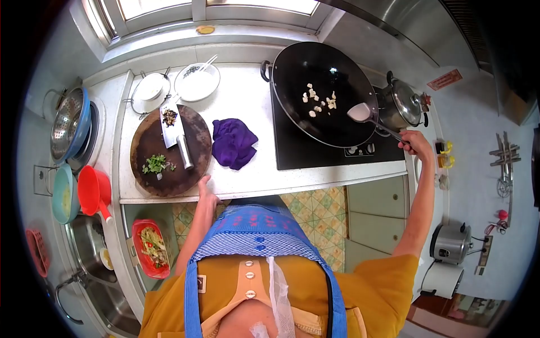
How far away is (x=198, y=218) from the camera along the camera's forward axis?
0.399 m

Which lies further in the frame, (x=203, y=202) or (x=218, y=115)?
(x=218, y=115)

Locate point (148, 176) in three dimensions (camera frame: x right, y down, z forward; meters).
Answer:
(-0.454, 0.029, 0.457)

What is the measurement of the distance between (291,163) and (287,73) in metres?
0.348

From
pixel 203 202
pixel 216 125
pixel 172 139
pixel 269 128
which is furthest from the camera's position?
pixel 269 128

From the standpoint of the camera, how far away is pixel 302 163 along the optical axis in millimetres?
650

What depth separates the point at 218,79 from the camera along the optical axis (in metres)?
0.560

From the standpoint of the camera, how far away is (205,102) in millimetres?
575

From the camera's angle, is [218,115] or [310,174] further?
[310,174]

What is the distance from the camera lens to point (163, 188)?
470 millimetres

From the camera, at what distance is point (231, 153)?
1.801 ft

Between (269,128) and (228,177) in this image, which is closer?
(228,177)

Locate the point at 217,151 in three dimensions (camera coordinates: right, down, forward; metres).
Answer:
(-0.222, -0.056, 0.558)

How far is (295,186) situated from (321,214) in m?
0.944

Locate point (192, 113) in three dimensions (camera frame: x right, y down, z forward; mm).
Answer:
(-316, -189, 524)

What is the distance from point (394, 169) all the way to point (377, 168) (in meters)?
0.146

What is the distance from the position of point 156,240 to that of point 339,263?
5.149ft

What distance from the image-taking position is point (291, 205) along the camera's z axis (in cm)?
141.4

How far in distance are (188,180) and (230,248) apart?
0.358 meters

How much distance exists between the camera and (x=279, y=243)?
0.872 feet

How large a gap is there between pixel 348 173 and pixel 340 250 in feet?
3.727

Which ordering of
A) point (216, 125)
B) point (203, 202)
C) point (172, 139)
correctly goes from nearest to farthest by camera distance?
point (203, 202) → point (172, 139) → point (216, 125)

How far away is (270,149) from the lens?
2.063 ft
